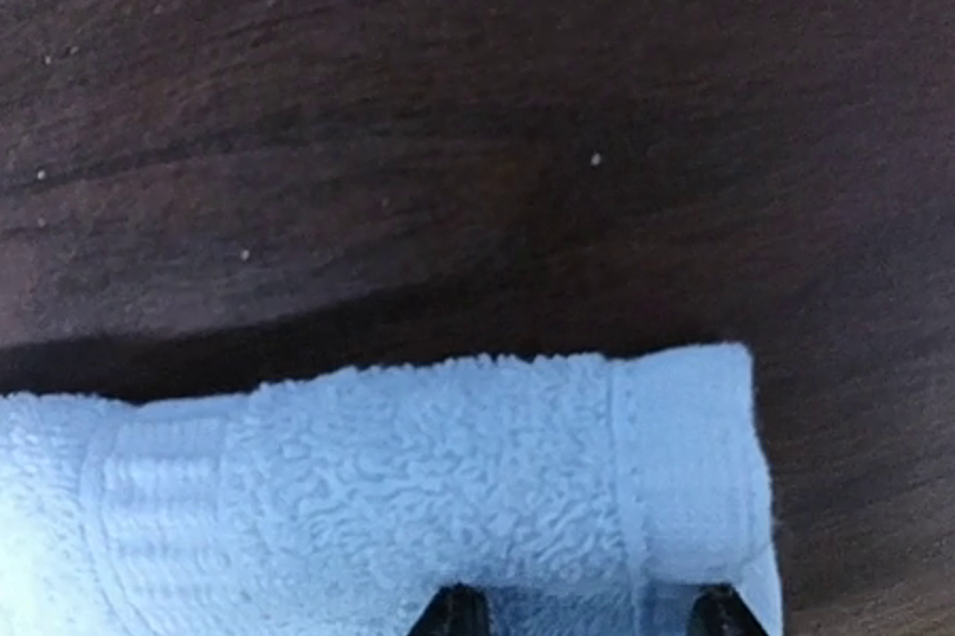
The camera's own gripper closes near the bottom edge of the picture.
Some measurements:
Input: Is the tool tip left of the towel at (179, 568)? True or false?
Output: False
Input: As seen by the hand camera, should the hand move up or down to line up on the towel at (179, 568)?
Output: To point straight at the towel at (179, 568), the robot's hand shifts in its camera picture up.
